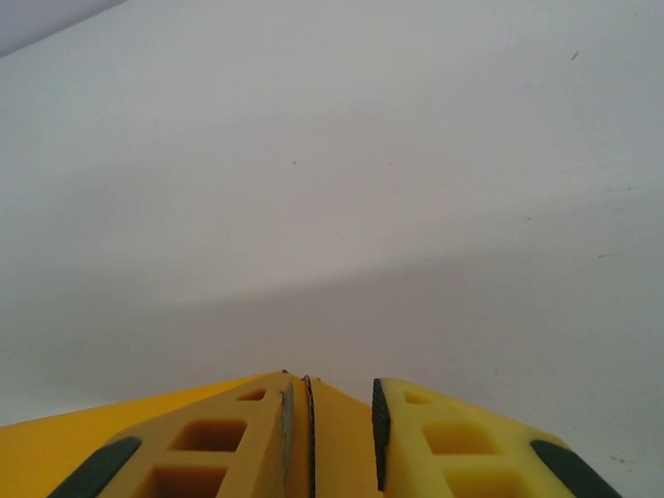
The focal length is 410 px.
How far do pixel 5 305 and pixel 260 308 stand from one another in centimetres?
25.3

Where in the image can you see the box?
(342, 446)

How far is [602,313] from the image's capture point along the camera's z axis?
0.548ft

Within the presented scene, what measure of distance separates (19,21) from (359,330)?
2.167 feet

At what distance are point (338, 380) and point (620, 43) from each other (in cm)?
22.9

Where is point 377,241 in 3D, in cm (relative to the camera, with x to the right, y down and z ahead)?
(2.3, -0.4, 22.2)

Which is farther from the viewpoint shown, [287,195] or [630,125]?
[287,195]

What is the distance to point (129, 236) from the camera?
307mm

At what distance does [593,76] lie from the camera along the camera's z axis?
0.691 feet

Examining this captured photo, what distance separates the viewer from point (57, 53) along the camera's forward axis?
509mm

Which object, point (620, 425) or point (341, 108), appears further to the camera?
point (341, 108)

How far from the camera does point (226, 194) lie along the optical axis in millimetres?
283

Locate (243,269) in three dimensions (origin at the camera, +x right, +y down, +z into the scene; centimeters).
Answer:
(-5.6, 1.3, 25.1)

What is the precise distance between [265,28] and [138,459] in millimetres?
363

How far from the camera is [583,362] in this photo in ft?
0.534

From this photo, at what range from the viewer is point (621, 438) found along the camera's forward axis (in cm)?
14.9

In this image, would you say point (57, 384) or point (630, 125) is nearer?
point (630, 125)

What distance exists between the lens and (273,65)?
321 mm
